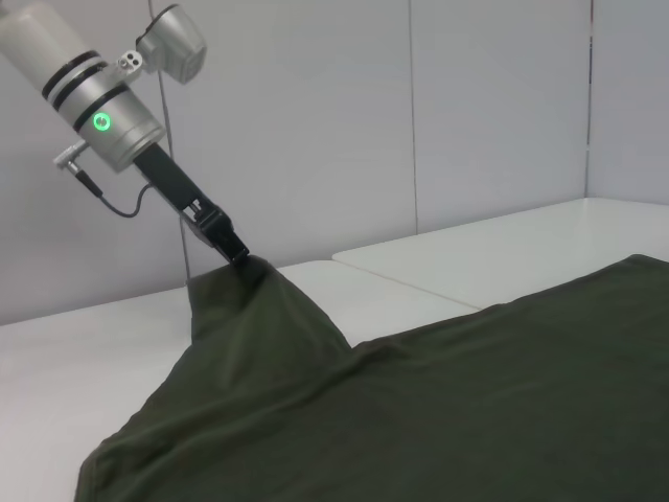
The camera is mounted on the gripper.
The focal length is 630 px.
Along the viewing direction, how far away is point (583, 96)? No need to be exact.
1.19 m

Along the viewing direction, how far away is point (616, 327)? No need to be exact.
0.58 m

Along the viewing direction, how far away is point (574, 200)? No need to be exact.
1.23 m

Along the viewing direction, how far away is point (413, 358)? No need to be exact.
0.54 m

